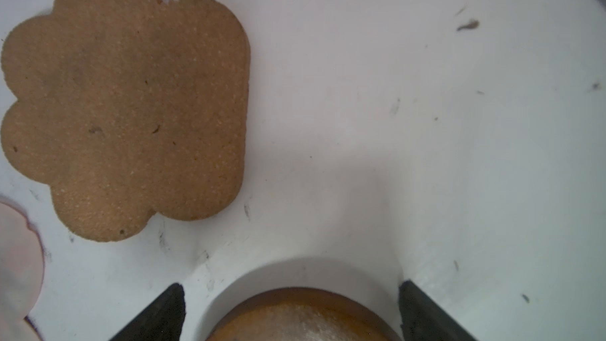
Distance of the scuffed brown disc coaster near 293,327 from the gripper fingertips?
0.5 inches
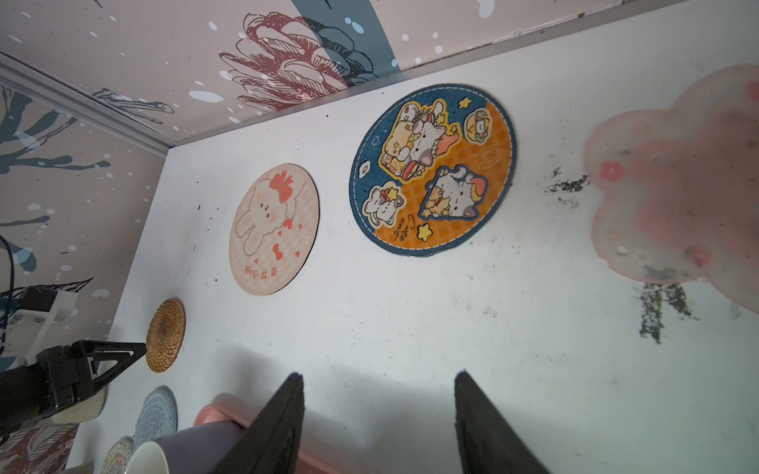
Distance of the blue cartoon coaster near 436,157 from the gripper fingertips?
9.1 inches
